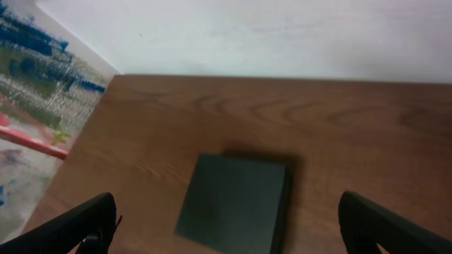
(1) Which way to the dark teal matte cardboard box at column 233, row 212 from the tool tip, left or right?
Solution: right
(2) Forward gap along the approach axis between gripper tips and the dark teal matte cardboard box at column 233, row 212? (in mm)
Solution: ~260 millimeters
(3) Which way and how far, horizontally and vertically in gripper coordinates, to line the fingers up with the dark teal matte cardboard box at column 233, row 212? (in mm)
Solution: right by 16 millimeters and down by 262 millimeters
